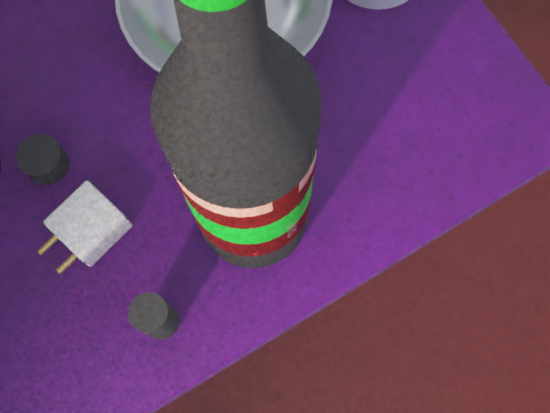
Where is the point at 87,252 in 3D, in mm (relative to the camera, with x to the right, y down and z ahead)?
(-123, 30, 449)

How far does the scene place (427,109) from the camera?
0.501 metres

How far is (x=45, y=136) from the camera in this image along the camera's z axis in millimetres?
476

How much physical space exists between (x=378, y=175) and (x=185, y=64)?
260mm

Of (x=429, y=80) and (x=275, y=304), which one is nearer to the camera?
(x=275, y=304)

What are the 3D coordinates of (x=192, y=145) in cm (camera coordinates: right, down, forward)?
(-3.4, -2.5, 27.9)

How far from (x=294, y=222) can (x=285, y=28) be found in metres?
0.185

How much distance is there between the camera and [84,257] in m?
0.449

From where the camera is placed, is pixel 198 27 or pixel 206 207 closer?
pixel 198 27

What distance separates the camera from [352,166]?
0.490m

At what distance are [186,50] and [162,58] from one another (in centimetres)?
26.7

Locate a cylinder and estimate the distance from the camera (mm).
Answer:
(153, 316), 413 mm

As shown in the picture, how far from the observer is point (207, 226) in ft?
1.275

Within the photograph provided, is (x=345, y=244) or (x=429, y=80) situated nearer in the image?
(x=345, y=244)

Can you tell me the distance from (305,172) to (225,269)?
0.163 m

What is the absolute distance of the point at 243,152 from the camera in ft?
0.906

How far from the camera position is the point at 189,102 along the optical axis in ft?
0.861

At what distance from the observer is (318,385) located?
117.0 centimetres

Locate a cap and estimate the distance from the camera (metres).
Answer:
(42,159), 0.472 metres
